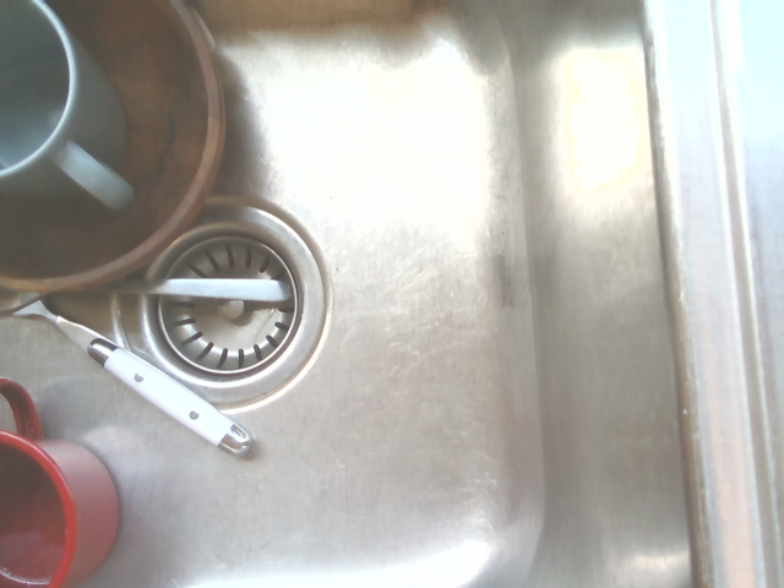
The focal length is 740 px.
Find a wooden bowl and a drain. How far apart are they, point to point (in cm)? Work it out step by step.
Wooden bowl: pixel (61, 244), depth: about 39.8 cm
Drain: pixel (224, 337), depth: about 41.3 cm
Difference across the image: about 9.7 cm
Depth difference = 41.3 - 39.8 = 1.5 cm
Distance = sqrt(difference across the image^2 + depth difference^2) = sqrt(9.7^2 + 1.5^2) = 9.8 cm
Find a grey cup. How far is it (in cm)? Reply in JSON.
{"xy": [64, 131], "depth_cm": 32.1}
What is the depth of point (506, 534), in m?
0.395
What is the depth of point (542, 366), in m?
0.385
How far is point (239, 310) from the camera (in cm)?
41.4
